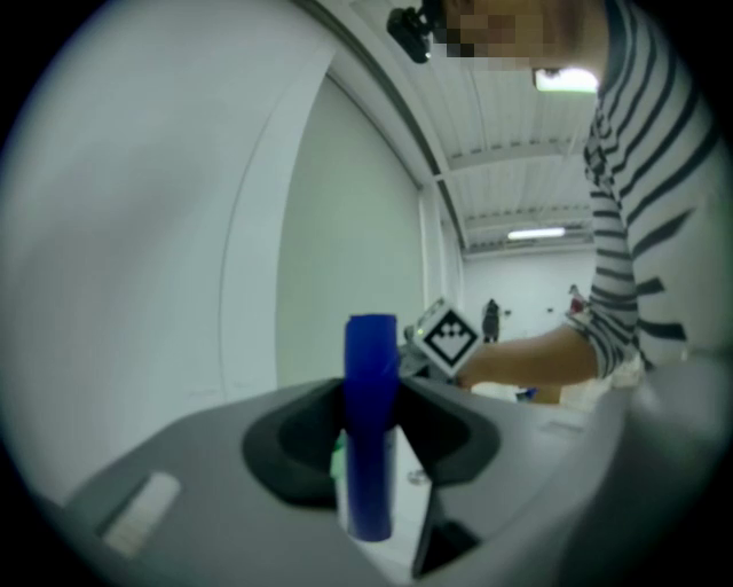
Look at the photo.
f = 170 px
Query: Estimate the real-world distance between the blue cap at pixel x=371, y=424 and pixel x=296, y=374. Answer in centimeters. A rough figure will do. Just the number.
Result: 46
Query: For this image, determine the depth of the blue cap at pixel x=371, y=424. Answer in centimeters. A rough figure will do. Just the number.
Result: 9
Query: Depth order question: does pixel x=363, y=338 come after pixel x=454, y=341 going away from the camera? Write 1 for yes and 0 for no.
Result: 0
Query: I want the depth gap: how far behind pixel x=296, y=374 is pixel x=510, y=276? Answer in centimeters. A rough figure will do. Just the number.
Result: 293
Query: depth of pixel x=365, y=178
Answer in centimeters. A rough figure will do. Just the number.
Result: 86
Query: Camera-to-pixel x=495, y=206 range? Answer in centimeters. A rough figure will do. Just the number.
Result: 230
